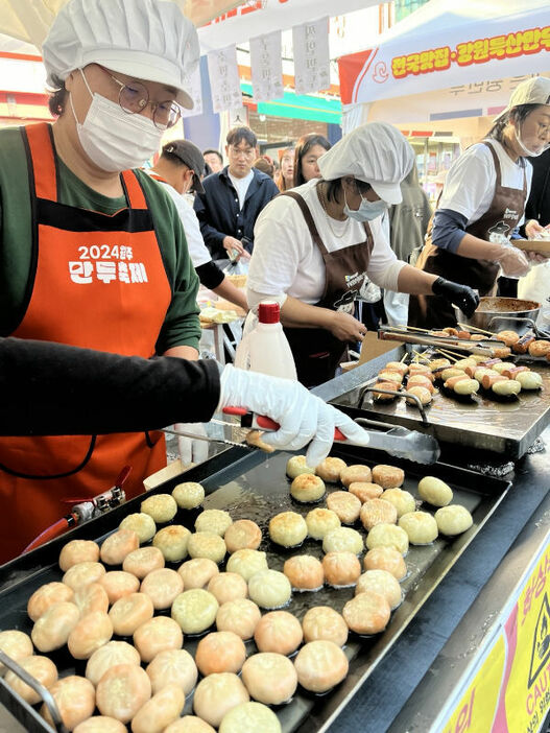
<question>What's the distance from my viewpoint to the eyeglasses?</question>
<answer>40.3 inches</answer>
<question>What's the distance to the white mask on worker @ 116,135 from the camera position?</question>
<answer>39.8 inches</answer>
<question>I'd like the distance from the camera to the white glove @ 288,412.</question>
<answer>33.1 inches</answer>
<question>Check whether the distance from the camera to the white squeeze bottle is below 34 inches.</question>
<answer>no</answer>
